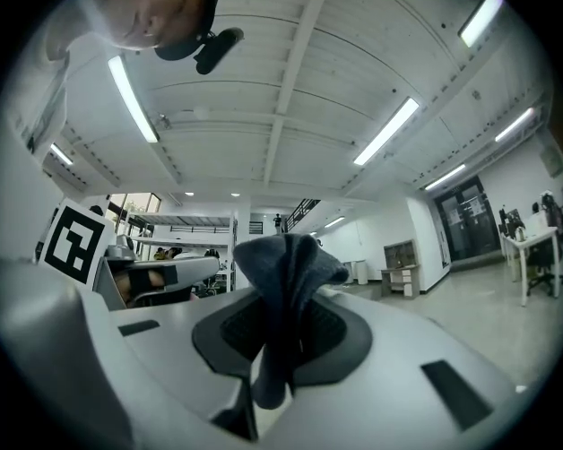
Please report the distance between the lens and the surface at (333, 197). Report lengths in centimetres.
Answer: 318
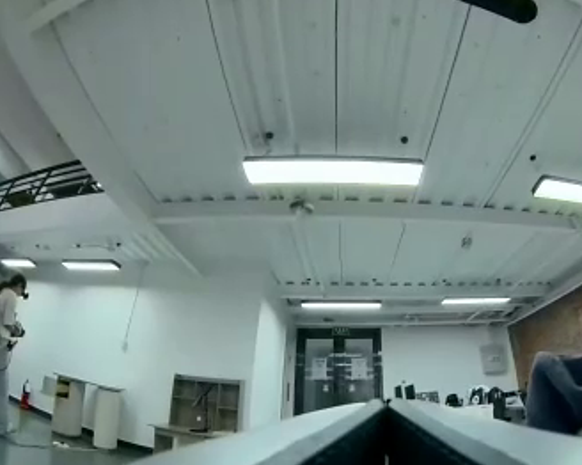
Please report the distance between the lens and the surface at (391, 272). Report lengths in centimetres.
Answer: 365
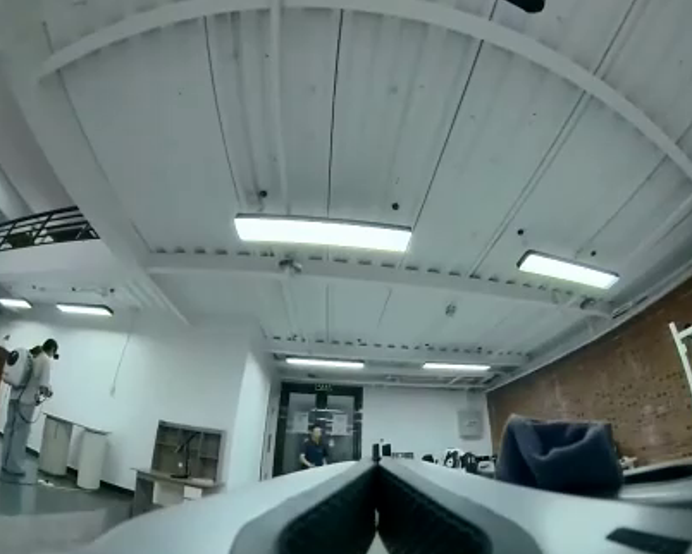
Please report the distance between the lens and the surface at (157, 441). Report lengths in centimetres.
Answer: 234
